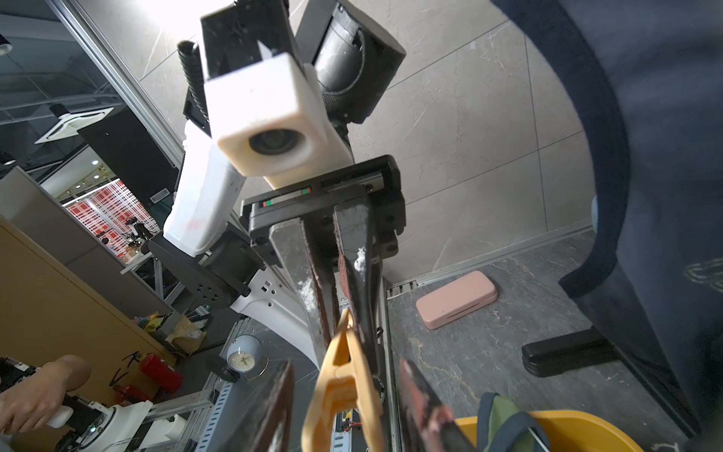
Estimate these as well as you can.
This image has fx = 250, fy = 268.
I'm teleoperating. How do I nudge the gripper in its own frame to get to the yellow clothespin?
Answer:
Right by 0 mm, down by 4 mm, forward by 2 mm
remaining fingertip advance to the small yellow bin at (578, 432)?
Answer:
104 mm
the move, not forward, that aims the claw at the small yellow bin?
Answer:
Right by 268 mm, down by 244 mm
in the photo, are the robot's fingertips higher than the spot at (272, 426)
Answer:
Yes
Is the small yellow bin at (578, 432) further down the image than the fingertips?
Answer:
Yes
